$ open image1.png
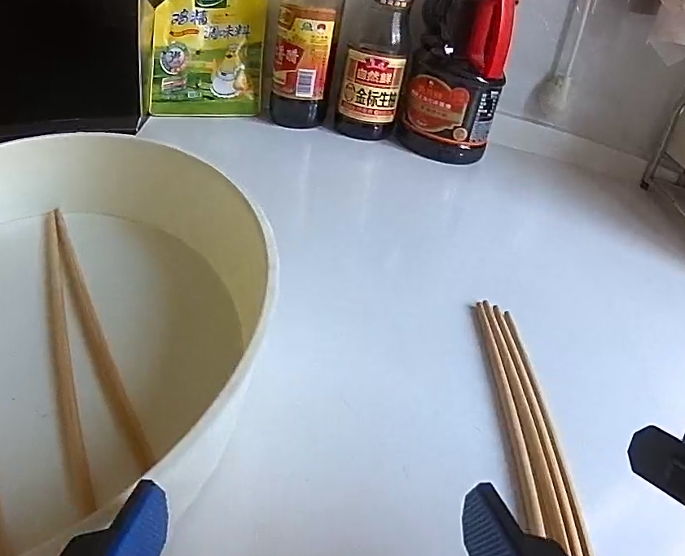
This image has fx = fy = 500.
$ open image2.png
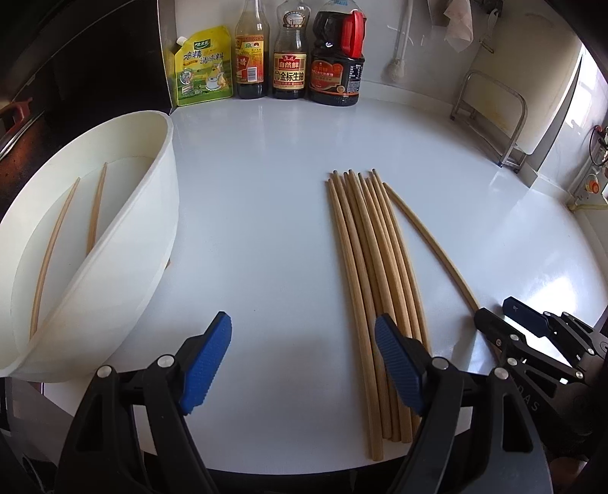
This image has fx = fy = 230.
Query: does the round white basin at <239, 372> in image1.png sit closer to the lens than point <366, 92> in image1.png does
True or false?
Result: true
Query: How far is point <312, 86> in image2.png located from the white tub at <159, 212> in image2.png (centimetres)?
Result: About 38.3 cm, straight-line.
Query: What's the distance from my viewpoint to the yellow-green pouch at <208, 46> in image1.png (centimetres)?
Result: Somewhere near 49.8 cm.
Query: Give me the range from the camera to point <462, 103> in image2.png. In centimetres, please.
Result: About 39.5 cm.
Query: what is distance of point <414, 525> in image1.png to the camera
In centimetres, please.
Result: It's about 20.3 cm away.
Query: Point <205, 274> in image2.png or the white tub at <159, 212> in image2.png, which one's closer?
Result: The white tub at <159, 212> in image2.png is nearer the lens.
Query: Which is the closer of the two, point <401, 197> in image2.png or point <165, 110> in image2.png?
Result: It looks like point <401, 197> in image2.png is nearer.
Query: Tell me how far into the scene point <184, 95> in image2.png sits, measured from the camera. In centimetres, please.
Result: That's 35.6 cm.
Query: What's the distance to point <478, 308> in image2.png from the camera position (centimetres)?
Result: Its depth is about 15.1 cm.
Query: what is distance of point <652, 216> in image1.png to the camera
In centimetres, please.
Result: Estimated at 55.3 cm.
